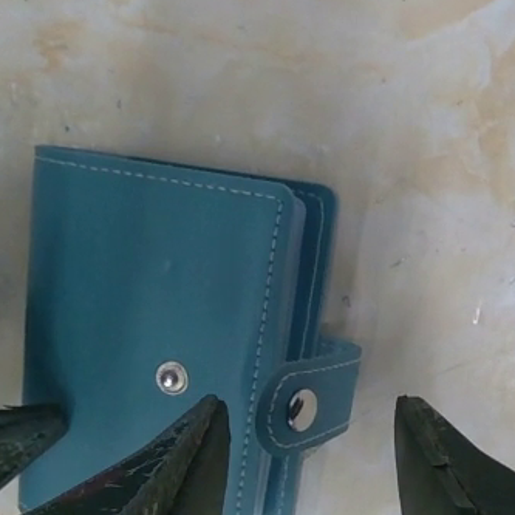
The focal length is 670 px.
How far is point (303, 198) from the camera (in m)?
0.173
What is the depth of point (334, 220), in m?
0.179
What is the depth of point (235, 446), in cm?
16.5
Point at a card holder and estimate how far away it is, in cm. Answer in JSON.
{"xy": [178, 249], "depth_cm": 16.1}
